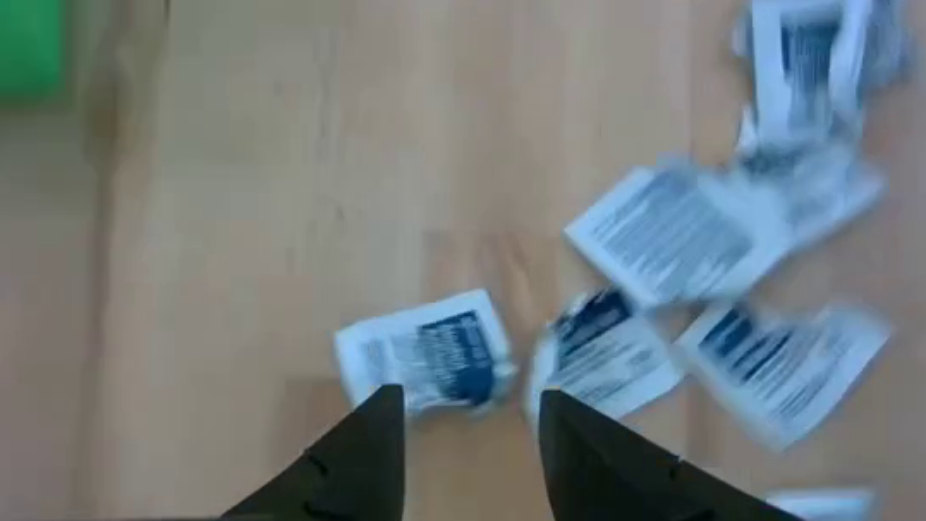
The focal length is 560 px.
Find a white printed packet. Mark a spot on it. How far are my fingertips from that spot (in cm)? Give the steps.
Where the fingertips would meet: pixel (479, 411), depth ≈ 11.0 cm
White printed packet: pixel (681, 238), depth ≈ 17.6 cm
Forward = object depth - fingertip depth = 17.6 - 11.0 = 6.6 cm
Right of the fingertips ≈ 7.0 cm
Down from the fingertips ≈ -4.3 cm
Distance = √(forward² + right² + down²) = √(6.6² + 7.0² + (-4.3)²) = 10.5 cm
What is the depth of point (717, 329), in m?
0.176
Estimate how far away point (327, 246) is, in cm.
17.6
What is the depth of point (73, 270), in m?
0.171
